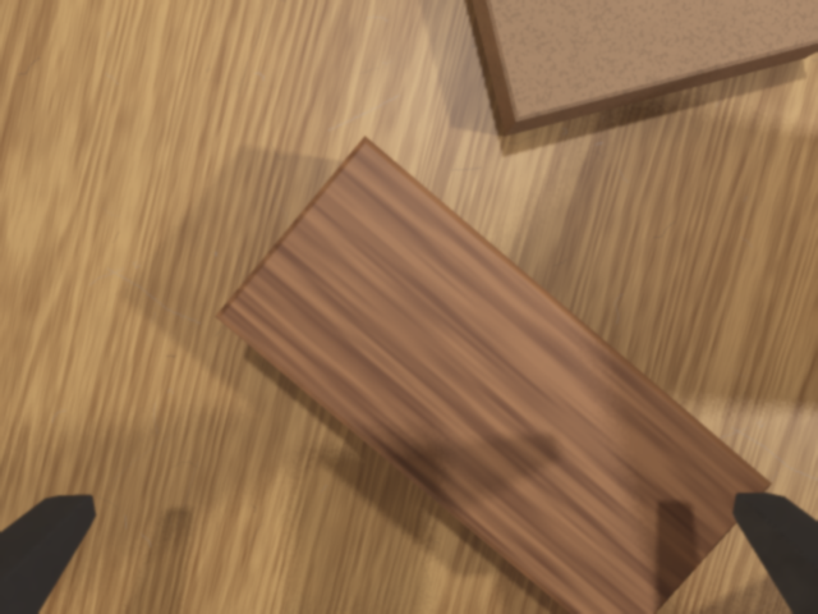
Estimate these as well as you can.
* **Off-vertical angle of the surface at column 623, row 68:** 90°
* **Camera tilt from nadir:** 3°
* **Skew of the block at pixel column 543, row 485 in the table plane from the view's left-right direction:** 40°
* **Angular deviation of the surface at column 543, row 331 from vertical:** 90°
